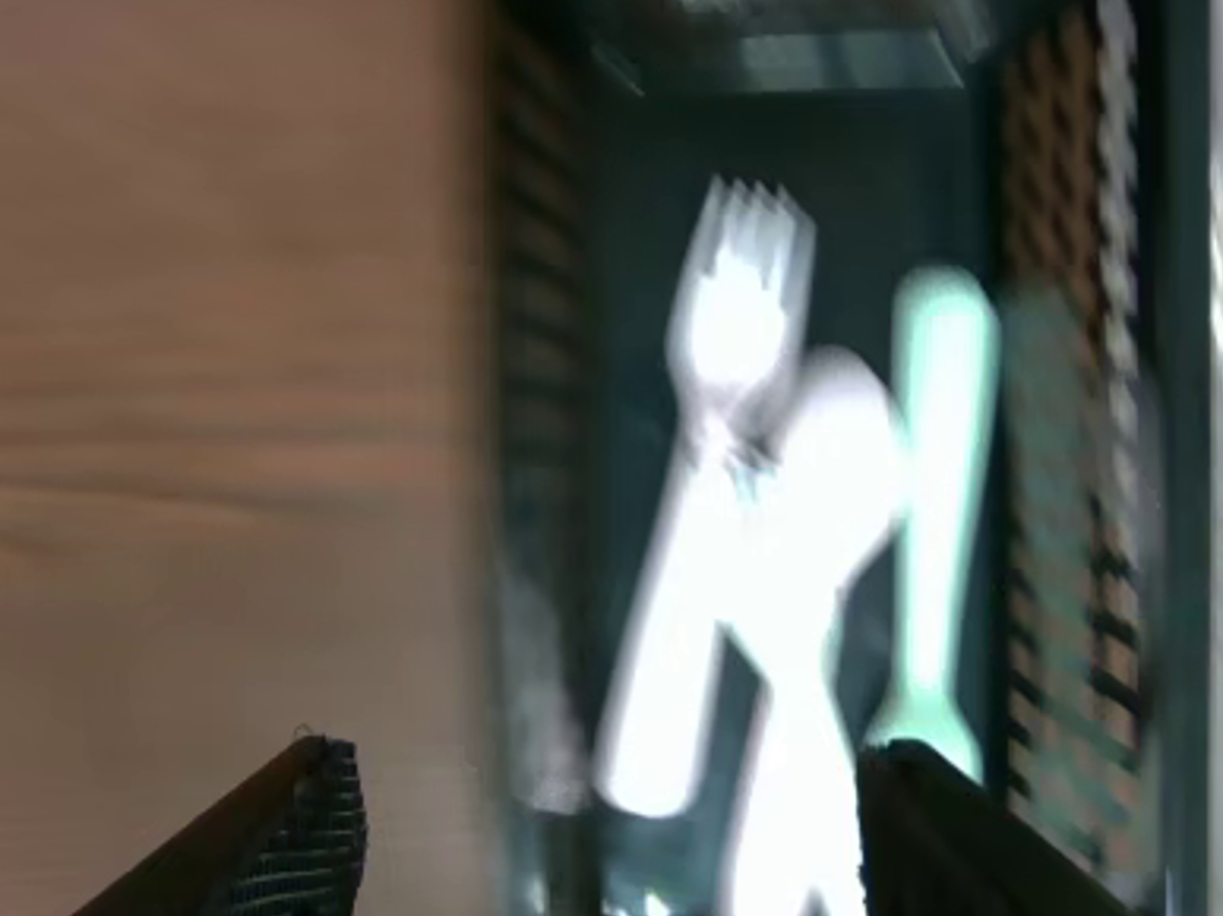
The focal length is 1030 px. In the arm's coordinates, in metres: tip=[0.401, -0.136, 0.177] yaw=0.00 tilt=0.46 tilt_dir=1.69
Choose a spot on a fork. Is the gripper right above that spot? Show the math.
Fork: pixel (744, 292)
Going straight down, the gripper lands at: (627, 559)
Error right in the picture: about 0.030 m
Error up in the picture: about 0.072 m
Picture right, in the arm's axes = (cos(yaw), sin(yaw)) = (cos(0.00), sin(0.00)) = (1.000, 0.000)
Picture up, in the arm's axes = (-sin(yaw), cos(yaw)) = (0.000, 1.000)
Move = error right * picture right + error up * picture up = 0.030 * (1.000, 0.000) + 0.072 * (0.000, 1.000) = (0.030, 0.072) m
New position = tip + move = (0.401, -0.136) + (0.030, 0.072) = (0.431, -0.064) m
Length of the move = sqrt(0.030^2 + 0.072^2) = 0.078 m
Lined up (within 0.02 m)? 0.078 >= 0.02, so no
